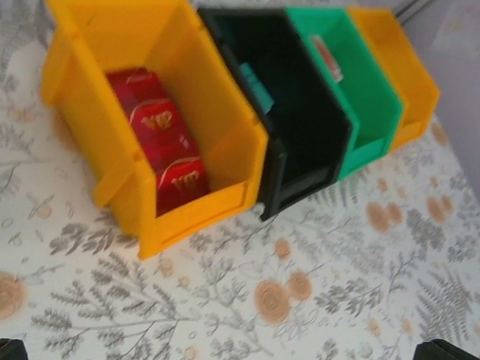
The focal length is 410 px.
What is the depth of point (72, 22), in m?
0.261
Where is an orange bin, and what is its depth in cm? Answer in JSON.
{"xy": [121, 30], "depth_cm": 31.8}
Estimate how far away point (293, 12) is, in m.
0.419
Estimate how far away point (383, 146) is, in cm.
49.3
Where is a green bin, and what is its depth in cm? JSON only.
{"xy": [364, 92], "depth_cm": 49.3}
